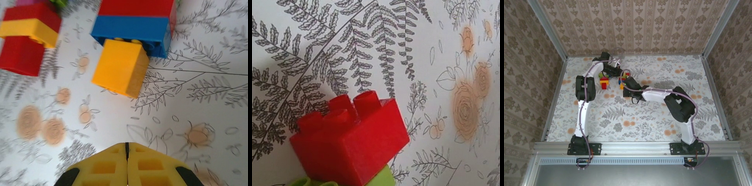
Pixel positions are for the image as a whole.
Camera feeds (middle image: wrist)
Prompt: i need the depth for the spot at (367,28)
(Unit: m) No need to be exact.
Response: ~0.15m.

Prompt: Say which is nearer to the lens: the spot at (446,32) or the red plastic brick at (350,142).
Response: The red plastic brick at (350,142).

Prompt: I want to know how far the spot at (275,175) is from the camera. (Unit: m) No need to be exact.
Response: ~0.10m.

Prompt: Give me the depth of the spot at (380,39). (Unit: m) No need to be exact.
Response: ~0.16m.

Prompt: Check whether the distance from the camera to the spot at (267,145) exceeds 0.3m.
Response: No.

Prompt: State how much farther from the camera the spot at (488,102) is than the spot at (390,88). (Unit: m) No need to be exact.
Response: ~0.09m.

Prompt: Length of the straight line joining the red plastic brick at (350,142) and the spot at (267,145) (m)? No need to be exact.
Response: ~0.03m.

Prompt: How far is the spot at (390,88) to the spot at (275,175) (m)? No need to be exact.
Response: ~0.08m.

